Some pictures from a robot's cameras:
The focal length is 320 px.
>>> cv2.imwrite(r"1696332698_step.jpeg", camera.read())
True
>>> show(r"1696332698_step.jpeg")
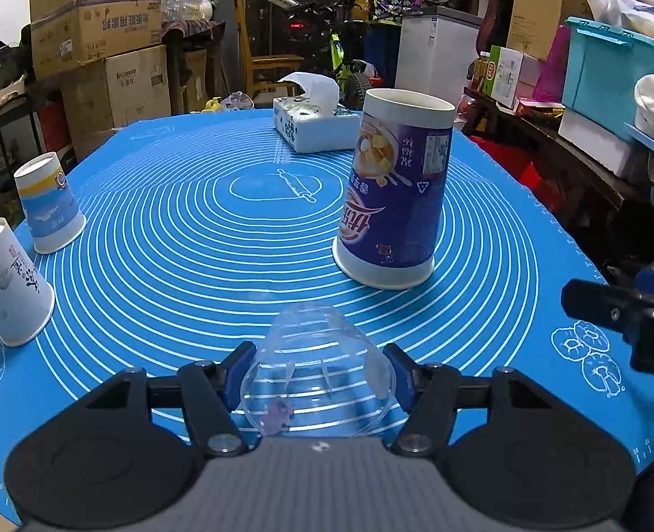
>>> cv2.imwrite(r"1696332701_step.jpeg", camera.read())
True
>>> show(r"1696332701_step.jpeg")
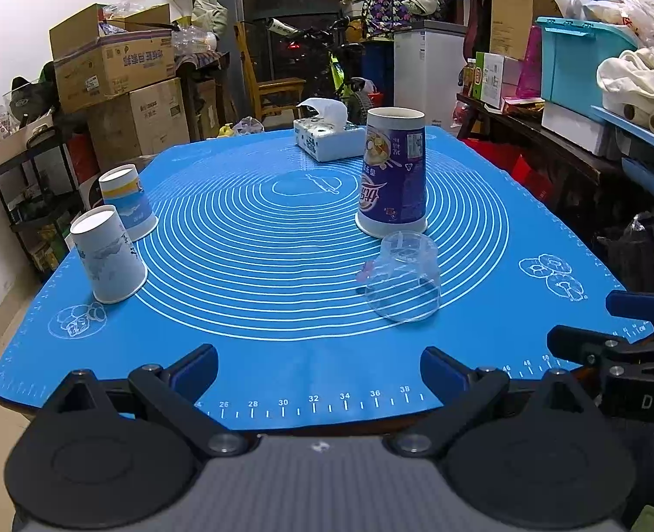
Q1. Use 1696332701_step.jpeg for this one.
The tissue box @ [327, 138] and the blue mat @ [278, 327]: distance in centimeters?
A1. 35.3 cm

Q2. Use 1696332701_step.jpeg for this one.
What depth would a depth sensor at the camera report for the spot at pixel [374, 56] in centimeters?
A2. 197.4 cm

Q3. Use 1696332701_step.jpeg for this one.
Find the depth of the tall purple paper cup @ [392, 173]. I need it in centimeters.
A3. 28.7 cm

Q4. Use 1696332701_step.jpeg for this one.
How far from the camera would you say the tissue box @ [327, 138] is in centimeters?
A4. 48.7 cm

